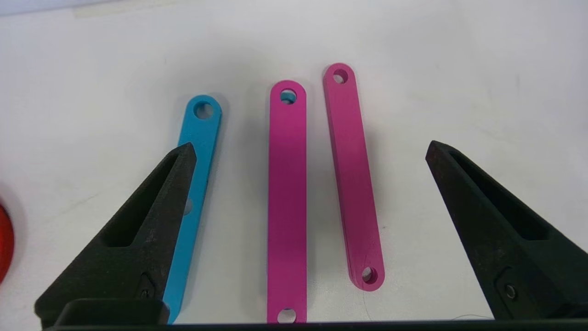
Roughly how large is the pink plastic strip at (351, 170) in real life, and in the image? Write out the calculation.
True size: about 12.9 cm
Endpoints: (336, 63), (369, 290)
Apparent size = sqrt((369 - 336)^2 + (290 - 63)^2) = 229 px
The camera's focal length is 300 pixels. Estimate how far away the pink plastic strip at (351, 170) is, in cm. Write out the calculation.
Distance from the camera = focal length * true size / apparent size = 300 * 12.9 / 229 = 16.9 cm
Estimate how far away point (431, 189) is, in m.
0.181
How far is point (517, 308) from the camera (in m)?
0.075
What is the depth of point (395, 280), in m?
0.169
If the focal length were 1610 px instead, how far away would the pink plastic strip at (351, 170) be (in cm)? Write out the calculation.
Distance from the camera = focal length * true size / apparent size = 1610 * 12.9 / 229 = 90.7 cm
